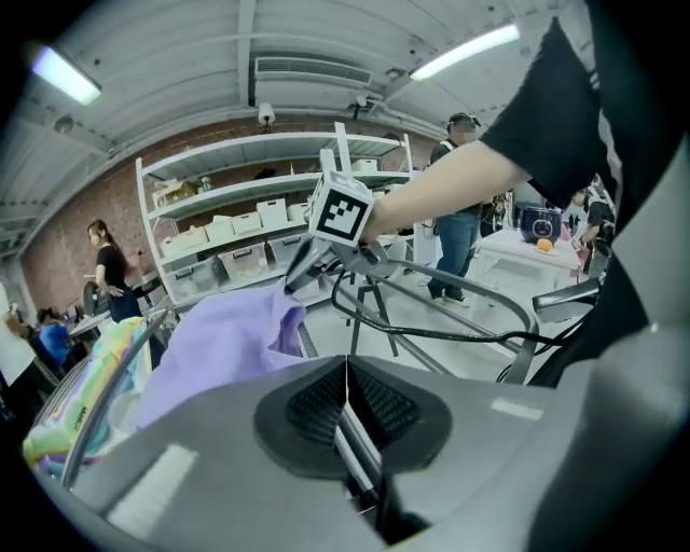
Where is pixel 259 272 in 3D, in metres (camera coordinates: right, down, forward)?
(-0.799, -0.037, 1.448)

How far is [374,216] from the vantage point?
0.780 ft

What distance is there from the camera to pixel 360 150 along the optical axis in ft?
6.16

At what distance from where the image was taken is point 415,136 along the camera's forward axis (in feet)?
8.08

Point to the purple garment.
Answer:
[222,346]

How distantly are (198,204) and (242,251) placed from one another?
672 mm

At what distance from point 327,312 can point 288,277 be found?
5.190ft

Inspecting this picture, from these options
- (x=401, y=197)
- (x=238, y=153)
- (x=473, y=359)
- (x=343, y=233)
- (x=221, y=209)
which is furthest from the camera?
(x=221, y=209)

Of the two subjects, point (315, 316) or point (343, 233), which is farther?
point (315, 316)

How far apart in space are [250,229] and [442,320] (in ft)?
6.33

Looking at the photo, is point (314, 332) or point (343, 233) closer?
point (343, 233)

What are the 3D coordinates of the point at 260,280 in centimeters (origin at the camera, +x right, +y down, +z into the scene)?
(-81.1, 4.7, 149.2)

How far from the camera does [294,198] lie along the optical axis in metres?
1.91

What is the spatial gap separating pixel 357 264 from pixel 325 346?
1.24m

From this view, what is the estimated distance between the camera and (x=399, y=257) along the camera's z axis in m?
1.03

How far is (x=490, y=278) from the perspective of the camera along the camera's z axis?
0.85m

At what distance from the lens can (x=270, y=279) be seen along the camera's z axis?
158.4 cm

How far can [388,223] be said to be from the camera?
9.70 inches
